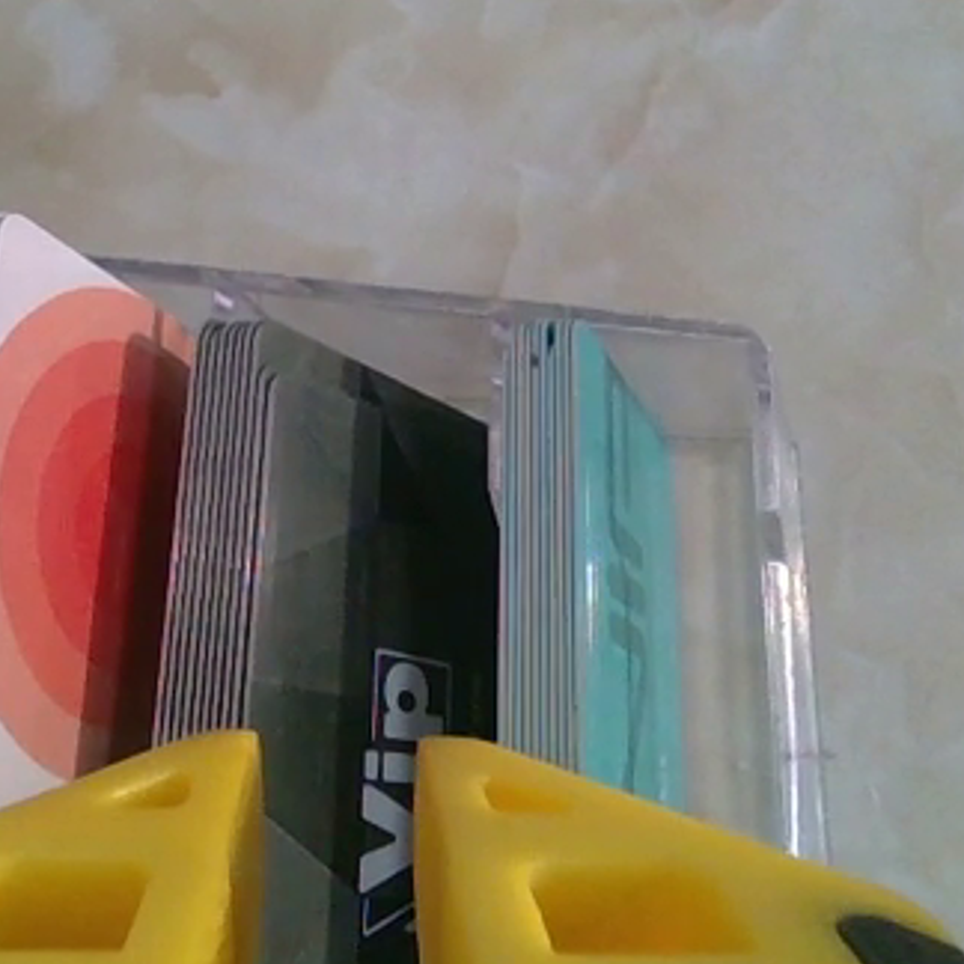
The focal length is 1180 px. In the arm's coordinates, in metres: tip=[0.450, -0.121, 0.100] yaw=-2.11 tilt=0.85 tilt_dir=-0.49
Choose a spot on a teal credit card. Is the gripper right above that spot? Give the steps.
Teal credit card: pixel (623, 510)
Going straight down, the gripper lands at: (354, 811)
Offset right in the picture ≈ 0.033 m
Offset up in the picture ≈ 0.036 m
Picture right, in the arm's axes = (cos(yaw), sin(yaw)) = (cos(-2.11), sin(-2.11)) = (-0.513, -0.858)
Picture up, in the arm's axes = (-sin(yaw), cos(yaw)) = (0.858, -0.513)
Move = offset right · picture right + offset up · picture up = 0.033 · (-0.513, -0.858) + 0.036 · (0.858, -0.513) = (0.014, -0.047) m
Target = tip + move = (0.450, -0.121) + (0.014, -0.047) = (0.464, -0.168) m
Distance to move = √(0.014² + (-0.047)²) = 0.049 m
Lined up (within 0.02 m)? 0.049 ≥ 0.02, so no
